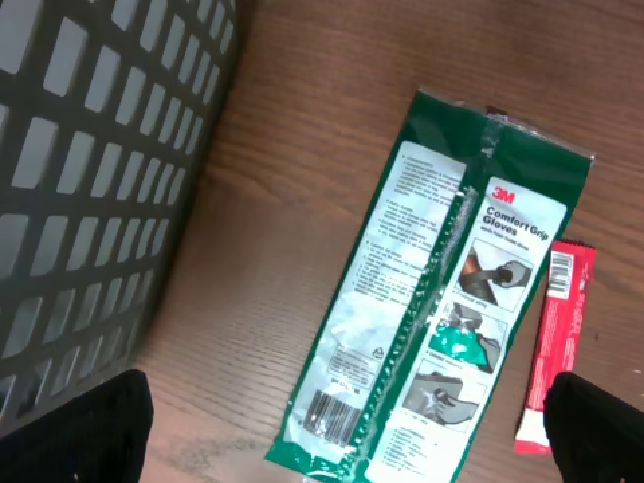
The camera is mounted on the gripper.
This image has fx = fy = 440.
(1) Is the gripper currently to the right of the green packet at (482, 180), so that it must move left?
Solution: No
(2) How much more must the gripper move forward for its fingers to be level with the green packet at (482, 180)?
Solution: 9.2in
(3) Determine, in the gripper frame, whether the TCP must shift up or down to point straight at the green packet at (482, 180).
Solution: Down
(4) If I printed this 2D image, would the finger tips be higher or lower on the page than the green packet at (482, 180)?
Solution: Lower
